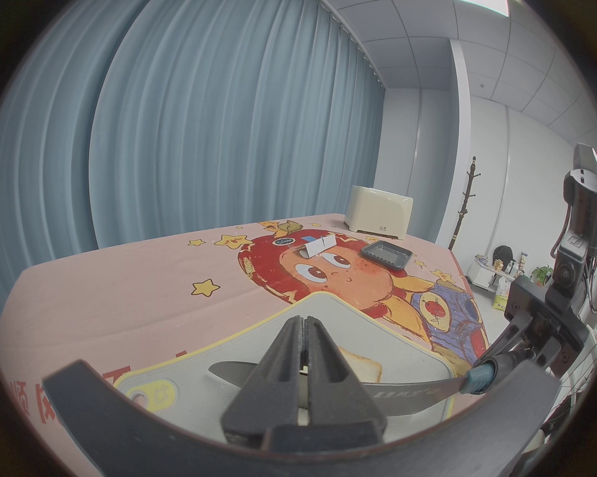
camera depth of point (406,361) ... 118 millimetres.
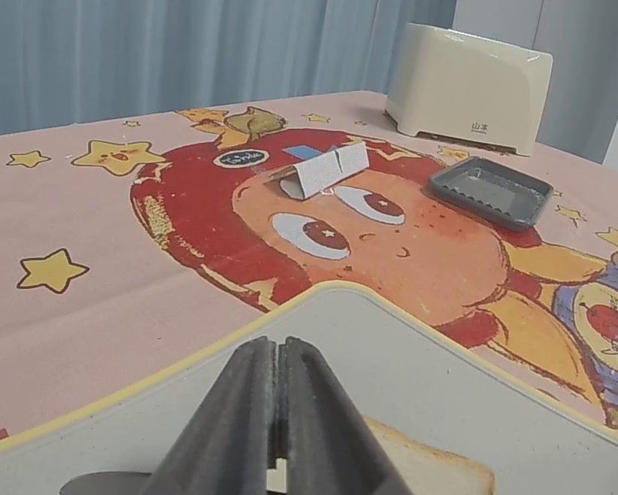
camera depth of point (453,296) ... 242 millimetres.
